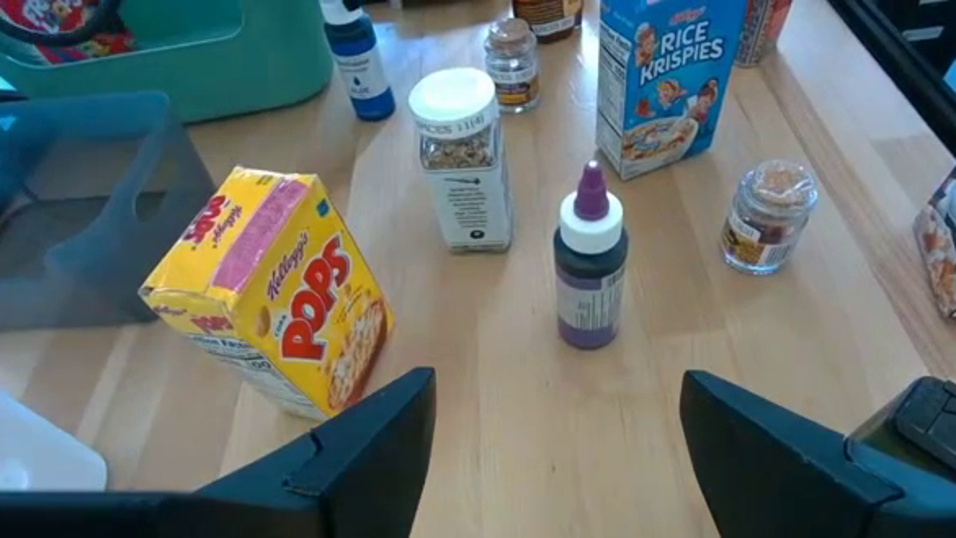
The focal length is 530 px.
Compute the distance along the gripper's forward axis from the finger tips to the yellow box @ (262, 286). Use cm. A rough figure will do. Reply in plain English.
Along where the gripper points, the separation between its tips and the yellow box is 10 cm.
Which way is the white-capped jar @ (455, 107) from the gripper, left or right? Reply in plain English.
The white-capped jar @ (455, 107) lies to the gripper's left.
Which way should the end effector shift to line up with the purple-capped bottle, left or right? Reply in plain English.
For alignment with the purple-capped bottle, the direction of travel is right.
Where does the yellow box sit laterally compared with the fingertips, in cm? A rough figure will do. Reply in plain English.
In the left-right direction, the yellow box is displaced from the claw by 11 cm to the left.
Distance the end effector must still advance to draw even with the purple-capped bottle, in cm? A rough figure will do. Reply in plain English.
Projected onto the approach axis, the distance from the fingertips to the purple-capped bottle comes to 13 cm.
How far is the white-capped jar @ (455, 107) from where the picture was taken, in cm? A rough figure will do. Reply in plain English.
The white-capped jar @ (455, 107) has a depth from the camera of 27 cm.
